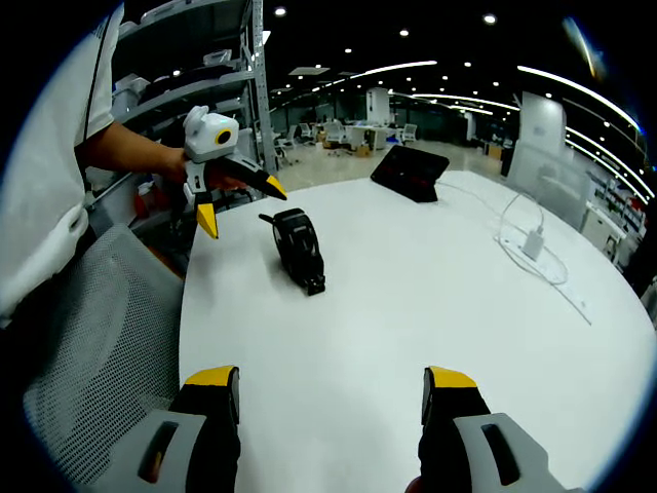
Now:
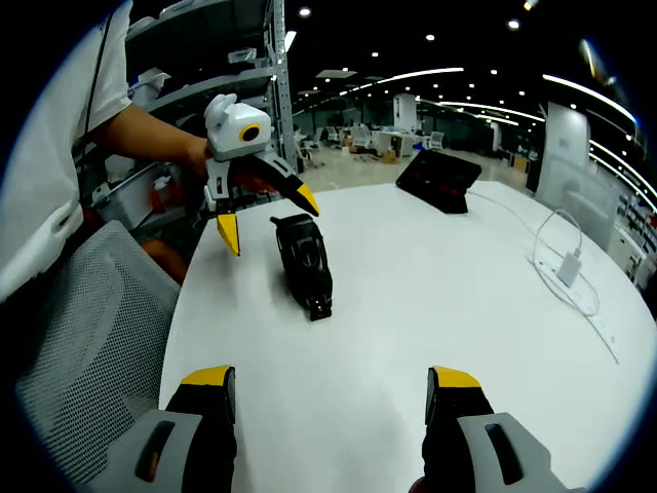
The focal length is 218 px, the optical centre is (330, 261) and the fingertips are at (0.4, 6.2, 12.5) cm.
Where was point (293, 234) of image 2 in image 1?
[289, 225]
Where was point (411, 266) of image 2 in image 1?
[388, 248]
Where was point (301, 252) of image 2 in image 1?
[298, 238]
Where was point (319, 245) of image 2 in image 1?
[312, 233]
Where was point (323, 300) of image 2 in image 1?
[317, 278]
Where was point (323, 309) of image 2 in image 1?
[318, 285]
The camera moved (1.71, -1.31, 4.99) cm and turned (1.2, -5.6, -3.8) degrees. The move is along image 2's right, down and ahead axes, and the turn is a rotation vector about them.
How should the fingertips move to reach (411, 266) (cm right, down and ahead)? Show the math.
Same point in image 1: (388, 248)
Lens distortion: small
With the camera's turn undone = (388, 248) rotated by (-1.2, 5.6, 3.8) degrees = (412, 257)
Shift in y = 257 − 266 = -9 px, too small to triangulate
Estimated depth ≈ 28.7 cm
Right of the camera ≈ 11.2 cm
Down from the camera ≈ 0.7 cm
Offset = (right, down, depth) − fingertips = (11.2, 0.7, 28.7) − (0.4, 6.2, 12.5) = (10.8, -5.5, 16.2) cm
Would closing now pinch that exact spot? no
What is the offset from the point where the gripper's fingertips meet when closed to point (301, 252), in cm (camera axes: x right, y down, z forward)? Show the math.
Same point in image 1: (298, 238)
Lens distortion: small
With the camera's turn undone = (298, 238) rotated by (-1.2, 5.6, 3.8) degrees = (321, 241)
Shift in x = 321 − 301 = 20 px
Pixels from centre = 321 − 330 = -9 px
Depth = (focal length × move right − pixels from centre × move ahead) / shift = (218 × 1.71 − (-9) × 4.99) / 20 = (372.78 − (-44.91)) / 20 = 417.69 / 20 = 20.9 cm
Right of the camera = (x − centre x) × depth / focal length = (301 − 330) × 20.9 / 218 = -2.8 cm
Down from the camera = (y − centre y) × depth / focal length = (252 − 261) × 20.9 / 218 = -0.9 cm
Offset = (right, down, depth) − fingertips = (-2.8, -0.9, 20.9) − (0.4, 6.2, 12.5) = (-3.2, -7.1, 8.4) cm
Would closing now pinch that exact spot? no
